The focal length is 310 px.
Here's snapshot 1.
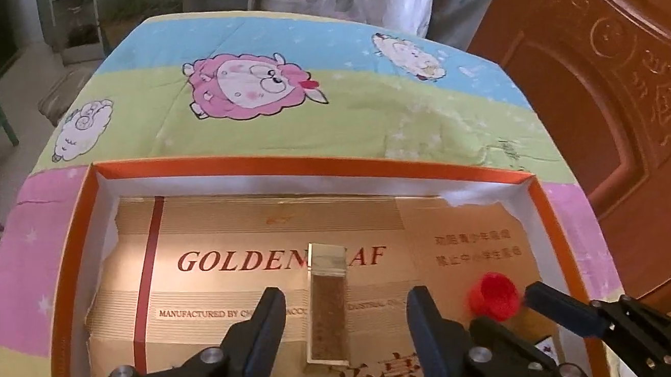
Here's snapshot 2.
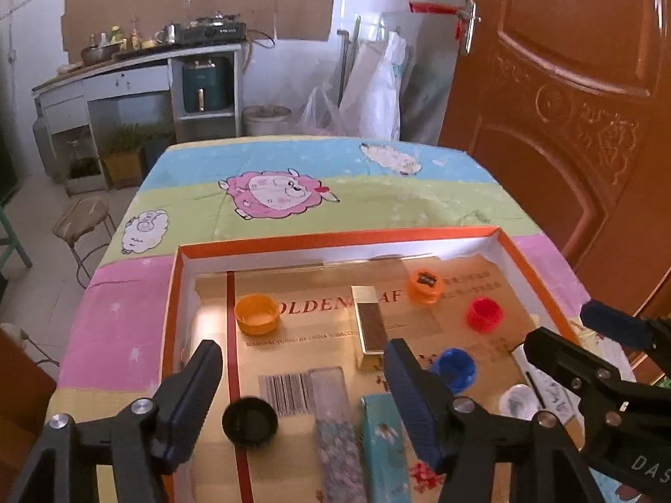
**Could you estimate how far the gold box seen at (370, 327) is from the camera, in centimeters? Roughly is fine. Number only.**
19

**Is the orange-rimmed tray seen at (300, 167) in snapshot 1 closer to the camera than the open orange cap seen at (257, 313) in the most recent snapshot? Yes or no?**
yes

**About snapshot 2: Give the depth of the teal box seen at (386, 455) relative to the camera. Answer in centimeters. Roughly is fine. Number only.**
14

